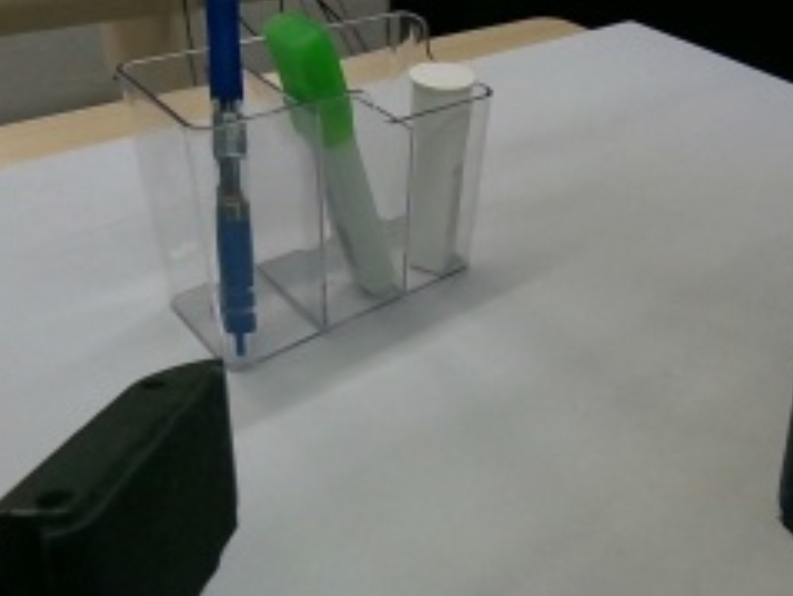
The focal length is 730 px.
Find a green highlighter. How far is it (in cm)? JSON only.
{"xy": [298, 38], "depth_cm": 23.2}
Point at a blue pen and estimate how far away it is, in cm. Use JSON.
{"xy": [221, 4], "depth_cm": 25.2}
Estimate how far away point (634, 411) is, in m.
0.284
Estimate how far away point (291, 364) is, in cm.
28.9
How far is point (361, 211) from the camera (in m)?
0.275
